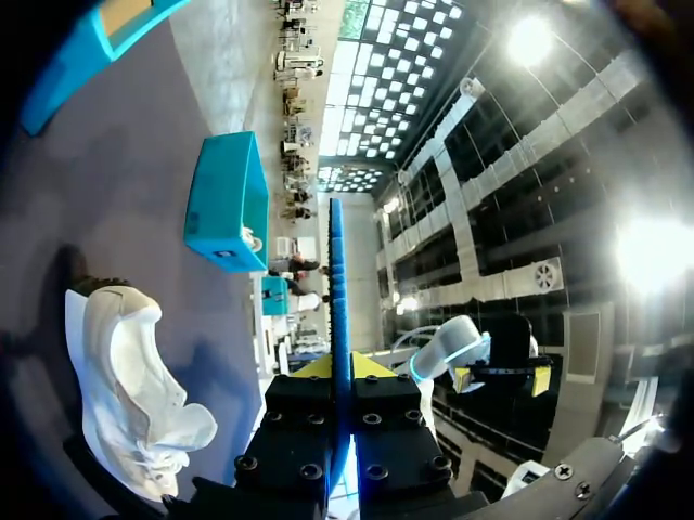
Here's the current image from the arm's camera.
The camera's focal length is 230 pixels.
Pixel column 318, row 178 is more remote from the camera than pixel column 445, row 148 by 204 centimetres.
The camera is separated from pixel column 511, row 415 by 293 centimetres.
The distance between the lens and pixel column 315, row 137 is 610 centimetres.
